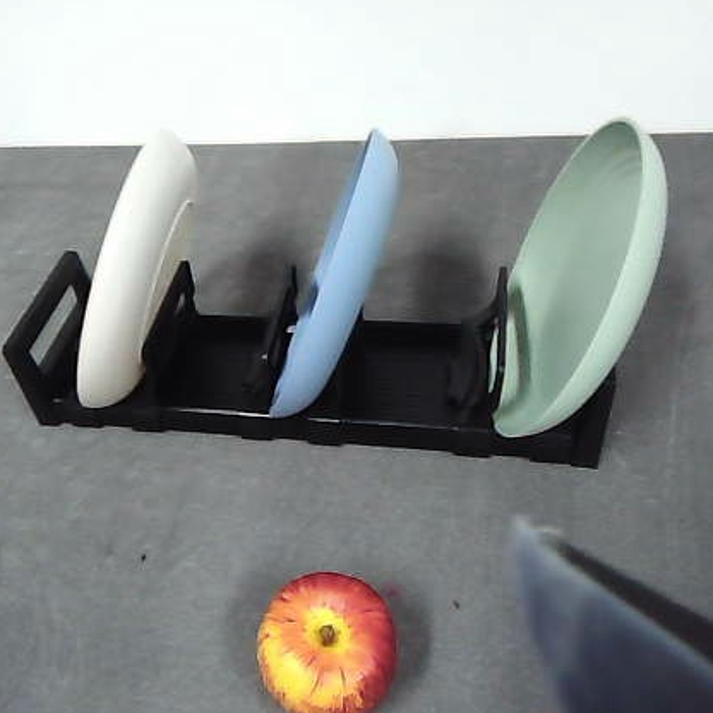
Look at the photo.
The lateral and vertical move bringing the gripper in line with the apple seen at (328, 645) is 1.2 in right and 7.1 in down.
